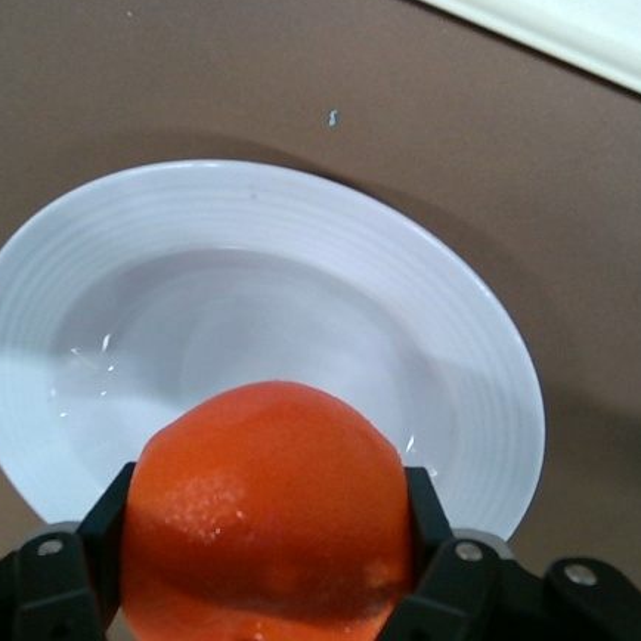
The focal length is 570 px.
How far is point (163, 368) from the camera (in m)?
0.237
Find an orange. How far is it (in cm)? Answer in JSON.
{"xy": [266, 519], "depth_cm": 11.6}
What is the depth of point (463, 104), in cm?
18.1
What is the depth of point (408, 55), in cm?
17.7
